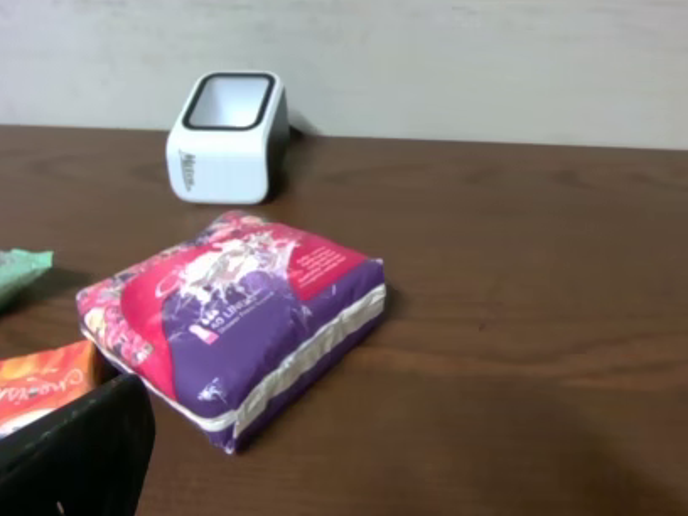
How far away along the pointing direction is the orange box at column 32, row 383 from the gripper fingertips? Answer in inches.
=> It's 5.5 in.
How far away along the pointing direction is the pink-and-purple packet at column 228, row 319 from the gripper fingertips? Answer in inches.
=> It's 6.0 in.
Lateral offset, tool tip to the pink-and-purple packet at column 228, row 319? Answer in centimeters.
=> That's 9.5 cm to the left.
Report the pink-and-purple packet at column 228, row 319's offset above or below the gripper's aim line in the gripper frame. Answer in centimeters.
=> Move the gripper 8.3 cm down.
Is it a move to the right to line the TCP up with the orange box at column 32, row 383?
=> No
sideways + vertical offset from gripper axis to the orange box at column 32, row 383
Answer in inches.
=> Go 7.7 in to the left and 4.5 in down.
